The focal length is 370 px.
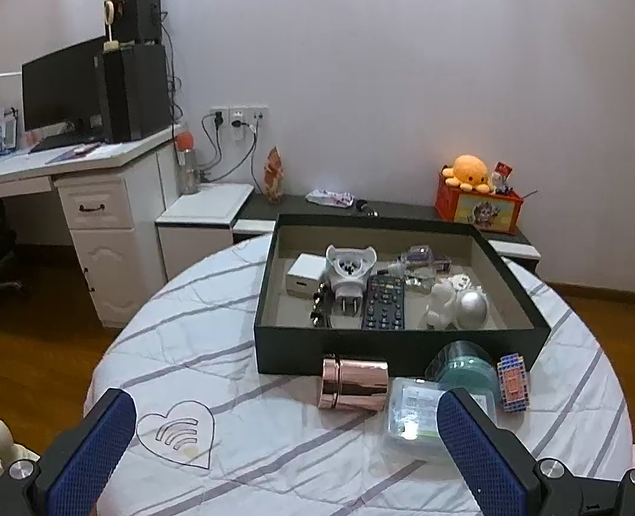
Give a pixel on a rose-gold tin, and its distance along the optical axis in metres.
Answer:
[354,383], 0.265 metres

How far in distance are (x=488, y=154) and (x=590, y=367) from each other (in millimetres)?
1341

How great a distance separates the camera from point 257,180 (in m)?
1.569

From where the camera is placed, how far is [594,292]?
170.4cm

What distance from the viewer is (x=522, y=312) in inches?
13.68

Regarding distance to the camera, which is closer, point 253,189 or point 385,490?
point 385,490

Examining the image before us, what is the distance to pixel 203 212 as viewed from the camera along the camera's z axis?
1.327 meters

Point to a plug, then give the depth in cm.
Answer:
(350, 276), 39.7 cm

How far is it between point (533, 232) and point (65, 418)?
2.145 meters

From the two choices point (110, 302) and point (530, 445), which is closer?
point (530, 445)

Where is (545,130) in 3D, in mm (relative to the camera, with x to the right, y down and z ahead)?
(1042, -592, 1352)

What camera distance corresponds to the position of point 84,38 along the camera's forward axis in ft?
4.052

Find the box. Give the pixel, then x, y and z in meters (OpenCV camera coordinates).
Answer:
(402, 350), at (0.073, 0.077, 0.297)

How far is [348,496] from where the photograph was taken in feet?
0.692

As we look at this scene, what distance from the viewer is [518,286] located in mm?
363

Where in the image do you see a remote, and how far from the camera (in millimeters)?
(385,302), 386 millimeters

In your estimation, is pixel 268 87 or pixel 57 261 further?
pixel 57 261

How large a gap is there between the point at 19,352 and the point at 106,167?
0.931 meters

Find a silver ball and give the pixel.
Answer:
(473, 306)

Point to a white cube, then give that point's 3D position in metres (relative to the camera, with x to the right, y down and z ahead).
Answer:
[302, 276], at (-0.017, 0.020, 0.411)

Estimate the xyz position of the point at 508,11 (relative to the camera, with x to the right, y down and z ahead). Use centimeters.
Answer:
(82.9, -104.9, 112.2)

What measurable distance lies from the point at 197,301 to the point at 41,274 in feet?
6.303

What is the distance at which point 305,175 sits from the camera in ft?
5.088
